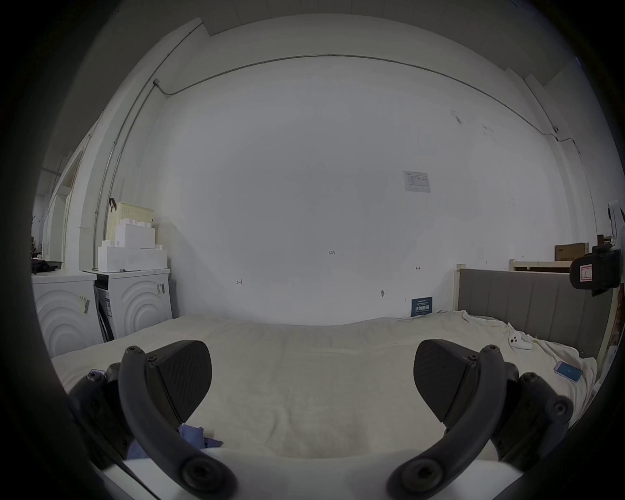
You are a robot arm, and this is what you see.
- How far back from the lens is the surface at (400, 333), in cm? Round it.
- about 83 centimetres
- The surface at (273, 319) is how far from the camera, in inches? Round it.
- about 46 inches
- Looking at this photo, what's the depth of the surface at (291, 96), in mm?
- about 1255 millimetres
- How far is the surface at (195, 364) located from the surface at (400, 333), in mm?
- about 998 millimetres
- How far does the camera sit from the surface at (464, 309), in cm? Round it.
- about 91 centimetres
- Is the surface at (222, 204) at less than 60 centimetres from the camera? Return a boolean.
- false
